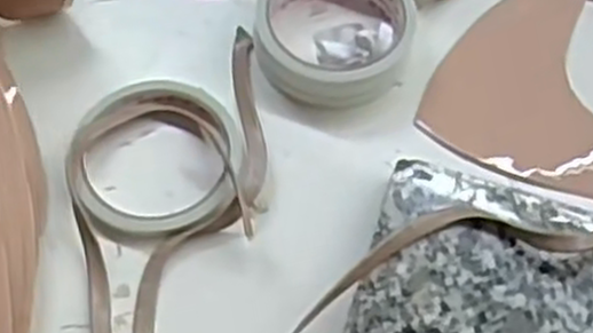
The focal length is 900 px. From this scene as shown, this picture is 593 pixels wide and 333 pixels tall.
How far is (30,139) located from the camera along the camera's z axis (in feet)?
1.599

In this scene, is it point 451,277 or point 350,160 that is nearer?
point 451,277

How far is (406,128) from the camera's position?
51.0 cm

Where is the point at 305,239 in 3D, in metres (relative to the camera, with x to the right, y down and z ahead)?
(0.005, 0.038, 0.474)

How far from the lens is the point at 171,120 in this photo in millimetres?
506

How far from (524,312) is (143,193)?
0.683ft

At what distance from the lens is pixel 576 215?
0.457 metres

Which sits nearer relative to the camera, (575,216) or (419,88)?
(575,216)

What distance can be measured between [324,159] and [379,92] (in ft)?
0.182

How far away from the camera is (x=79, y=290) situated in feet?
1.509

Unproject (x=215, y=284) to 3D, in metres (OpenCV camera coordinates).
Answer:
(-0.041, 0.060, 0.465)

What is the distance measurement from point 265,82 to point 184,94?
46 millimetres

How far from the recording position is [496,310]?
436 millimetres

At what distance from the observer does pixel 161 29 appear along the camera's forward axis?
21.30 inches

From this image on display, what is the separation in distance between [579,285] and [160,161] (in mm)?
229

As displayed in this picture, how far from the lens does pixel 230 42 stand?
53.4 cm

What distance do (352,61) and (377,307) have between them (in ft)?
0.468

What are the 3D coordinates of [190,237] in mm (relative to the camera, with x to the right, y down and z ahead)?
(-55, 37, 475)

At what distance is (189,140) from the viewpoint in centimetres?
50.2

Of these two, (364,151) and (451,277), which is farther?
(364,151)

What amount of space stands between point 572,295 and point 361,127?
147 mm
